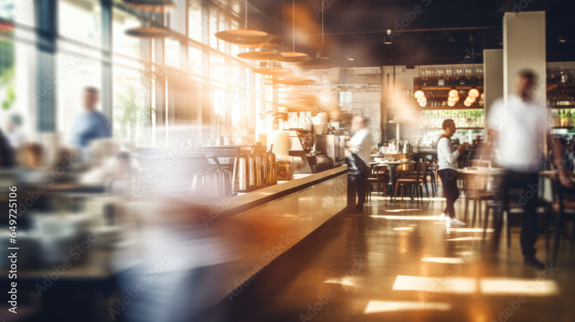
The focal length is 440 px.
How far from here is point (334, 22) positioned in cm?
829

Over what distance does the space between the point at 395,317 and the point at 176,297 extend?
4.95 feet

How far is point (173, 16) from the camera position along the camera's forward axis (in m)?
7.33

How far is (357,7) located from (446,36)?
3.64 m

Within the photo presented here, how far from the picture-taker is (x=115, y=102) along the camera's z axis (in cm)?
596

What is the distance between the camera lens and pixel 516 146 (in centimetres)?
423

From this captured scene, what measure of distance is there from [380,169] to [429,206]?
1.70 meters

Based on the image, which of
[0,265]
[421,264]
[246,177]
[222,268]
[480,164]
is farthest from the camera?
[480,164]

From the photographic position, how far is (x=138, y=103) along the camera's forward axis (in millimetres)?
6566

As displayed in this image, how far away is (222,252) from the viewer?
9.69ft

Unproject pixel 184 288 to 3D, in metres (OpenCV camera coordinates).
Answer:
(-0.60, 0.74, 2.52)

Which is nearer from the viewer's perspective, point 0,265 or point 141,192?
point 0,265

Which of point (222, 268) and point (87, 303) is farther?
point (222, 268)

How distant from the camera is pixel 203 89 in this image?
27.3ft

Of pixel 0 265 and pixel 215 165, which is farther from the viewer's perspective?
pixel 215 165

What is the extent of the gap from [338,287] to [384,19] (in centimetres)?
587

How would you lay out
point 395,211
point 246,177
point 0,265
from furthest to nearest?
point 395,211, point 246,177, point 0,265

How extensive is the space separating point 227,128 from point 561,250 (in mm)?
5948

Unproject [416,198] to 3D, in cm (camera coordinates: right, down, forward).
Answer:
(298, 86, 1010)

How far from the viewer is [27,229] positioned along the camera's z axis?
1.92m

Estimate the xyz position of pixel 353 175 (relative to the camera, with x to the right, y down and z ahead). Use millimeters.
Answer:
(1171, 251, 7746)

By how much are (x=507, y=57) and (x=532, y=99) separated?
1.58ft

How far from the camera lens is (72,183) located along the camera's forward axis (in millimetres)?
2176
